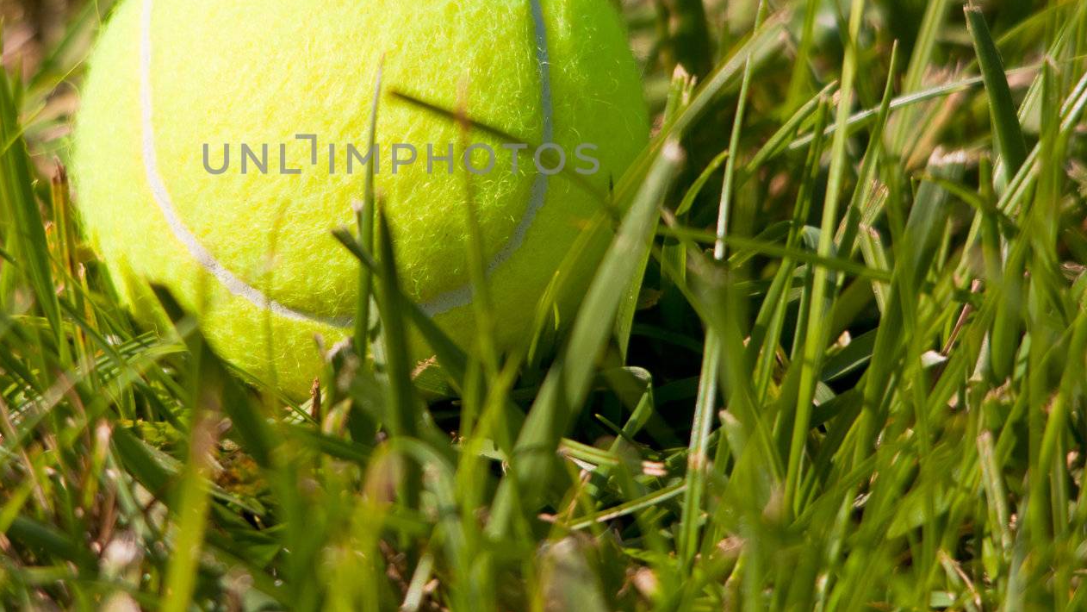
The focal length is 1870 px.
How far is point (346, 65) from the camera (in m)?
0.21
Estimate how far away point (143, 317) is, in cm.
22.7
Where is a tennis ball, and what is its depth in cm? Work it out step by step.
Location: (303, 96)
Edge pixels: (76, 187), (625, 42)
Apparent span = sqrt((625 - 76)^2 + (187 - 42)^2) = 568 px
Physical span: about 6.6 cm
Depth = focal length * physical span / apparent span = 1870 * 6.6 / 568 = 21.7 cm
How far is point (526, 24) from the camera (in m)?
0.22
